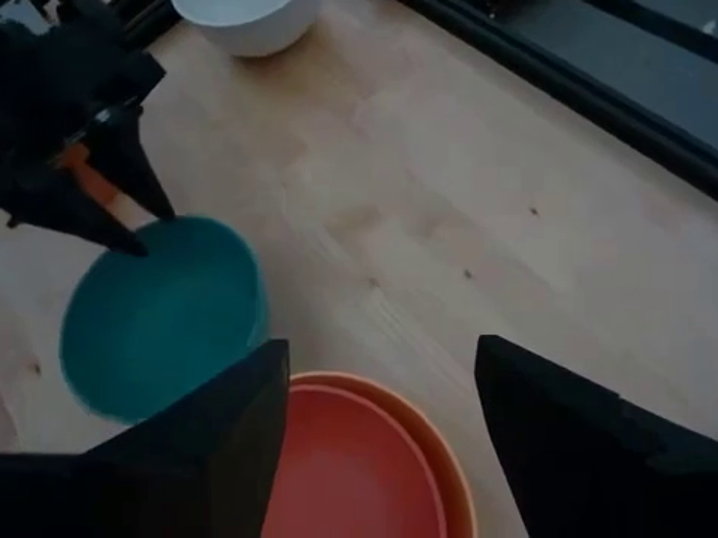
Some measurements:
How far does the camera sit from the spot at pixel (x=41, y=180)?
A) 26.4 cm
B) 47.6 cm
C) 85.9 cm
A)
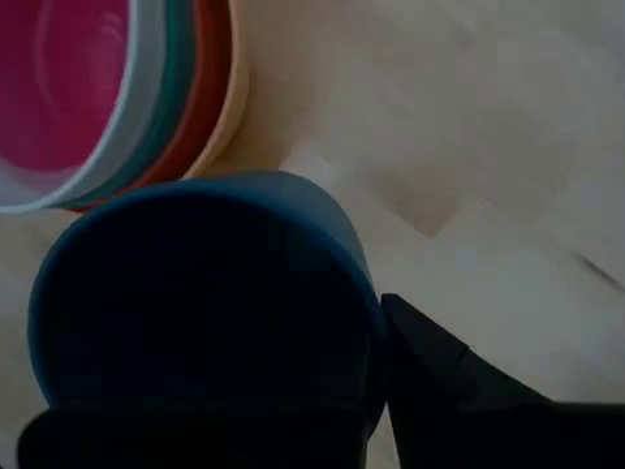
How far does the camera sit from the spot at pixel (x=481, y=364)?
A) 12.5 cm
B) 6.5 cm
B)
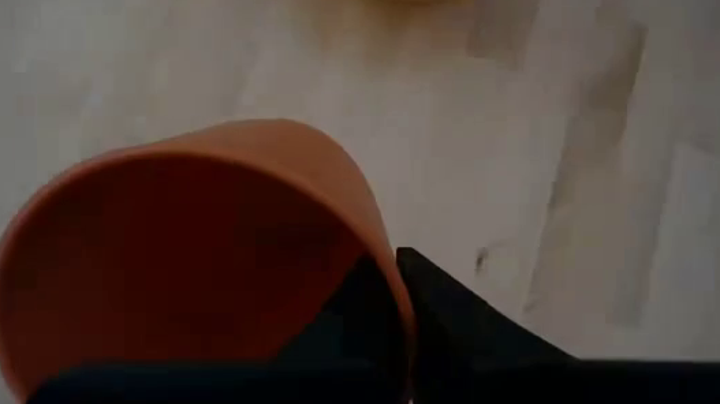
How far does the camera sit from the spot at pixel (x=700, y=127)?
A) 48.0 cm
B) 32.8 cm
B)
